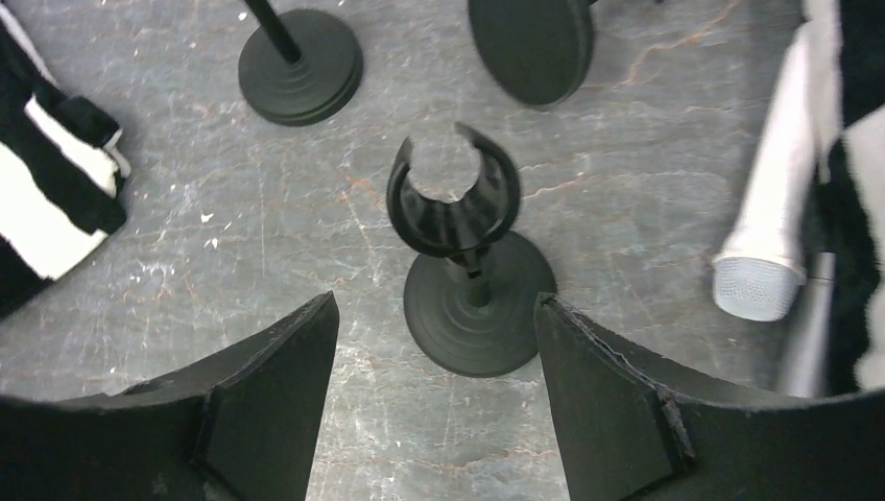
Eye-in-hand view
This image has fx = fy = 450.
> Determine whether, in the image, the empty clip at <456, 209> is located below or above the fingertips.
above
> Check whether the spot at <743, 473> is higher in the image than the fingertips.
no
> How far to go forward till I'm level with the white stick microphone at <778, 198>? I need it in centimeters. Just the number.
13.2
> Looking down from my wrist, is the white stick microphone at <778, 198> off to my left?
no
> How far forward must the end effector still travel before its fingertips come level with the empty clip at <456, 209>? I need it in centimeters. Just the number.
2.3
